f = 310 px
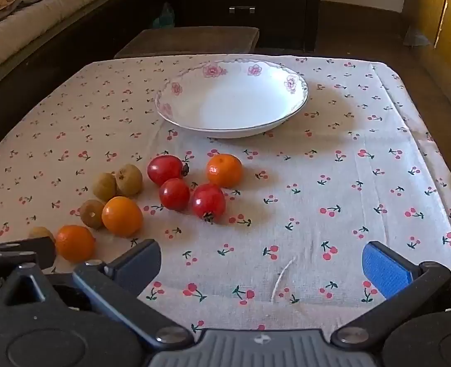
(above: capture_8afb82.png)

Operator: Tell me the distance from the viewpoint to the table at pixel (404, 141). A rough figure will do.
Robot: 311 mm.
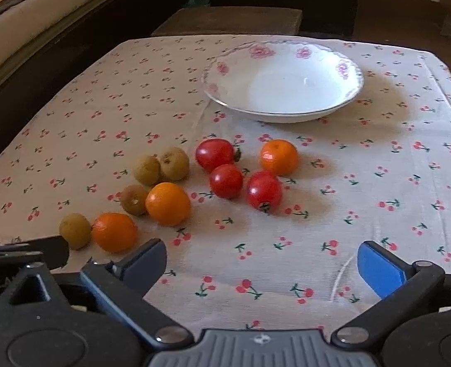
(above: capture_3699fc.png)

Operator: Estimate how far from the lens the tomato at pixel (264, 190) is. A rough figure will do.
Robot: 236 mm.
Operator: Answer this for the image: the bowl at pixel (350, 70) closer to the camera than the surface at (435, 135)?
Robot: Nope.
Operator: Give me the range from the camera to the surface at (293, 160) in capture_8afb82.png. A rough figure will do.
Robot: 314 mm.
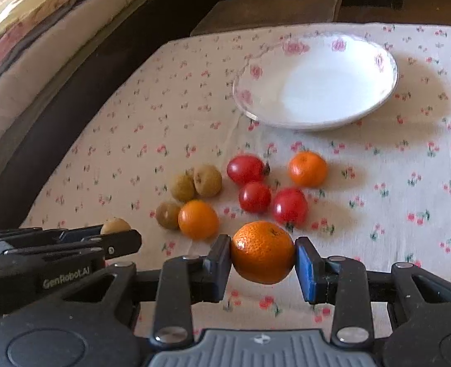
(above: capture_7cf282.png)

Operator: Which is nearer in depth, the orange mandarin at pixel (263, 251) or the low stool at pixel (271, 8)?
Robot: The orange mandarin.
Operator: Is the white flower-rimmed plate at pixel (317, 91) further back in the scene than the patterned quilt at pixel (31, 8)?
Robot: Nope.
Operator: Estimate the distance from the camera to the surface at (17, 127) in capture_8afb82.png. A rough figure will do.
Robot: 398 mm.
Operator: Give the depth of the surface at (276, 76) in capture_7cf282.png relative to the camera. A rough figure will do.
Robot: 367 mm.
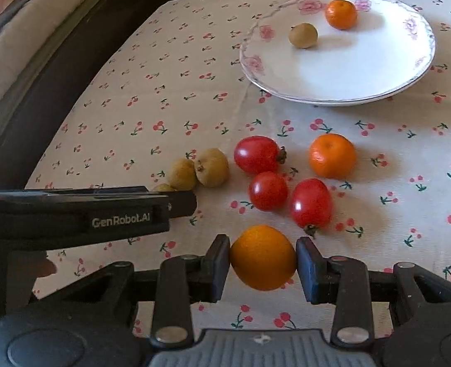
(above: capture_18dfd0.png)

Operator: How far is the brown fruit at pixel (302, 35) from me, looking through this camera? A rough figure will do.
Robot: 276 mm.
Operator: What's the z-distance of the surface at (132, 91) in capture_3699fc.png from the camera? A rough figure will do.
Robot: 401 mm.
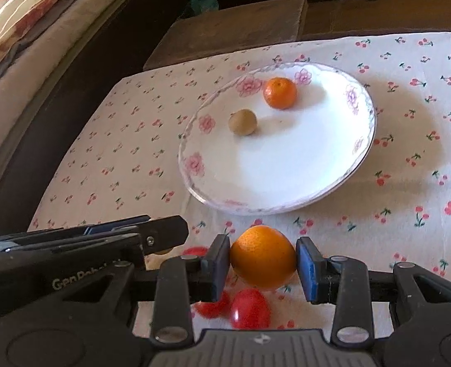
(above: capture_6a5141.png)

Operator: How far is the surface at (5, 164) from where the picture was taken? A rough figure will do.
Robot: 389 mm.
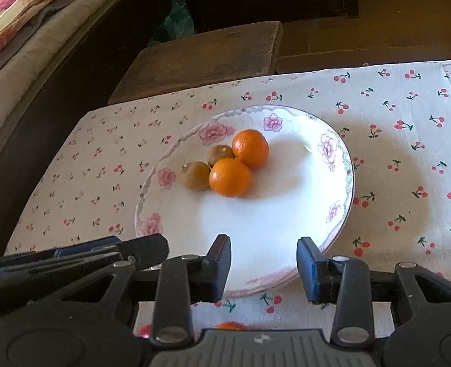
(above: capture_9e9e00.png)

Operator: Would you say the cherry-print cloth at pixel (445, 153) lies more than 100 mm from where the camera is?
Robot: Yep.
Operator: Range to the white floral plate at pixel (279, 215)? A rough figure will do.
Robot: 246 mm.
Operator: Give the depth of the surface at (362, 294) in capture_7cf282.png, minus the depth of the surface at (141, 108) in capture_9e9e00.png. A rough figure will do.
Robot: -360 mm.
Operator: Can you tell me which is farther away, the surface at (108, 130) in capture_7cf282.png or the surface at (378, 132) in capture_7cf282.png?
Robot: The surface at (108, 130) in capture_7cf282.png.
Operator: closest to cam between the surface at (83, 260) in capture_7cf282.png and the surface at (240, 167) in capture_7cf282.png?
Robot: The surface at (83, 260) in capture_7cf282.png.
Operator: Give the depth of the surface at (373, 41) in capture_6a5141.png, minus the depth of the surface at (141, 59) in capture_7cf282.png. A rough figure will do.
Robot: -263 mm.
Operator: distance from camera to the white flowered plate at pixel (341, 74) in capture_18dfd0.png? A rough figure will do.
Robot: 256 mm.
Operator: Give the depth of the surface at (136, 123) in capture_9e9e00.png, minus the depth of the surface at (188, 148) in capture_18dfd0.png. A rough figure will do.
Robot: 132 mm.
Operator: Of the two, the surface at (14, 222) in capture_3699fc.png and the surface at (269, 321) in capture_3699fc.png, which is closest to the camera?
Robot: The surface at (269, 321) in capture_3699fc.png.
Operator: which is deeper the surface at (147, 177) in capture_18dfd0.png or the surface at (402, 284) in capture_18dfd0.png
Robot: The surface at (147, 177) in capture_18dfd0.png.
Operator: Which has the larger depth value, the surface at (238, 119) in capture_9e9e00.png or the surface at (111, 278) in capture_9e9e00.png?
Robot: The surface at (238, 119) in capture_9e9e00.png.
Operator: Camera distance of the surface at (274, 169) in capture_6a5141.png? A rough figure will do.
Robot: 279 mm.
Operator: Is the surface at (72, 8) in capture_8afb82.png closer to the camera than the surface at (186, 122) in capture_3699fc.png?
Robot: Nope.
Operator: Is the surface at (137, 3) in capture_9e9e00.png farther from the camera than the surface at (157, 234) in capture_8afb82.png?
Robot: Yep.
